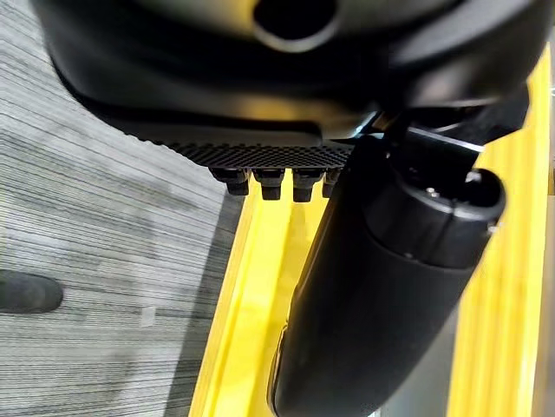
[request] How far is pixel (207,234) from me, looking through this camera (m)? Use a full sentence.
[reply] In camera coordinates, pixel (207,234) has a depth of 0.660 metres.
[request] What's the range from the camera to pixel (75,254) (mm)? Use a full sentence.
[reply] In this image, the depth of pixel (75,254) is roughly 488 millimetres.
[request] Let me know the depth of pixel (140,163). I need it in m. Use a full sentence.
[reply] Pixel (140,163) appears at a camera distance of 0.561 metres.
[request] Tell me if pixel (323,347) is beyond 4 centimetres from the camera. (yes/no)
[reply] yes
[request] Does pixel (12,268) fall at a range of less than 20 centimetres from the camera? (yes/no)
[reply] no
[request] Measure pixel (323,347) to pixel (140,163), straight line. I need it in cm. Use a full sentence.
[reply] A straight line from pixel (323,347) to pixel (140,163) would be 59.8 centimetres long.
